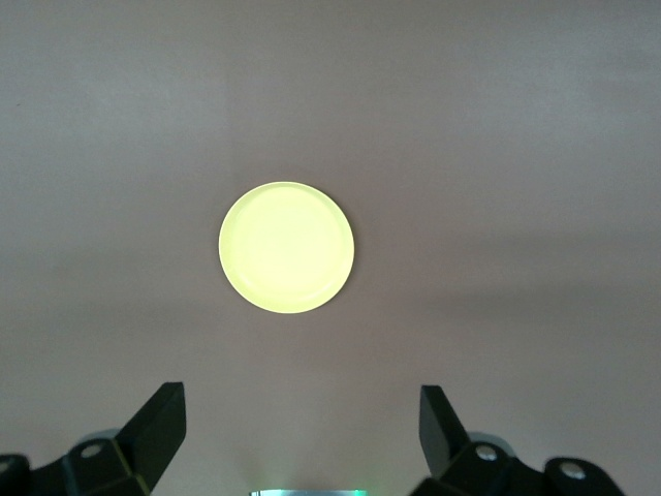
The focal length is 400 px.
Query: pixel (x=304, y=45) further than 60 centimetres from cam
A. Yes
B. No
Result: B.
Query: From where this photo was taken, how far away is pixel (x=462, y=148)?
A. 98.7 centimetres
B. 52.6 centimetres
Result: B.
Query: How far is pixel (x=500, y=222) from where the picture was taken?
A. 54.8 centimetres
B. 38.4 centimetres
C. 27.0 centimetres
D. 78.1 centimetres
Result: A.
Query: Range to pixel (x=302, y=366)?
A. 60.9 centimetres
B. 111.4 centimetres
C. 33.3 centimetres
D. 203.9 centimetres
Result: A.
Query: Estimate the true distance between pixel (x=304, y=45) and pixel (x=620, y=241).
A. 95.2 centimetres
B. 26.4 centimetres
C. 50.2 centimetres
D. 13.9 centimetres
Result: C.
Query: I'm wondering how far pixel (x=281, y=307) is from pixel (x=189, y=282).
A. 14.0 centimetres
B. 7.1 centimetres
Result: A.
